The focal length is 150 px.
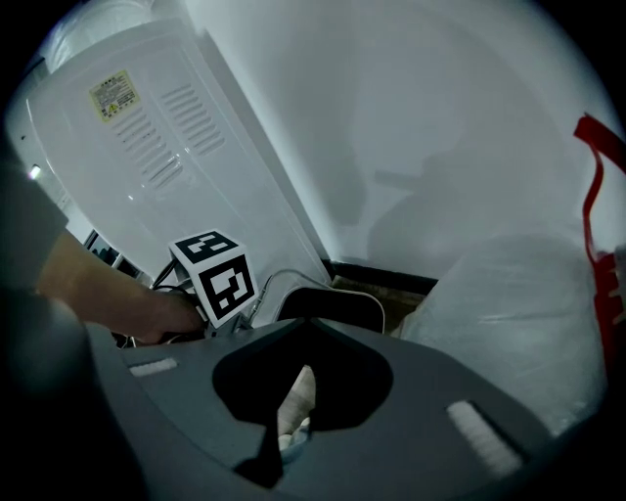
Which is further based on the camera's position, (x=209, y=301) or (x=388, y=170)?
(x=388, y=170)

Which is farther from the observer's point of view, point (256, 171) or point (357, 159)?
point (256, 171)

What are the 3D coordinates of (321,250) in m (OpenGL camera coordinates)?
(0.027, -0.004, -0.474)

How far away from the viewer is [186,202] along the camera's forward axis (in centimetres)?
16.9

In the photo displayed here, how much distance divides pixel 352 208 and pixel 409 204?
11.0 centimetres

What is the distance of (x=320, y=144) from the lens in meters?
0.21

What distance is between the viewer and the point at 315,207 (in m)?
0.34

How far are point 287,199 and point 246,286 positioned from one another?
225 millimetres

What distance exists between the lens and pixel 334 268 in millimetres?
510

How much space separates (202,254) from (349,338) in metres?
0.14

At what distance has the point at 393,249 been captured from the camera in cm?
32.2

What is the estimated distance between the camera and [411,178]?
0.616ft

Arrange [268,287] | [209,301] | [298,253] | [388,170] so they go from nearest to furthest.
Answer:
[209,301] < [388,170] < [268,287] < [298,253]

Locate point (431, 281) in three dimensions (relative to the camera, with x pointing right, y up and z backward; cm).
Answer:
(31.0, -8.3, -32.2)

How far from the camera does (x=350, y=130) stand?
0.18 m

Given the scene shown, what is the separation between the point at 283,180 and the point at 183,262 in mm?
255

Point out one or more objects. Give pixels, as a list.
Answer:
- bin (333,303)

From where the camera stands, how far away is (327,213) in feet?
1.12
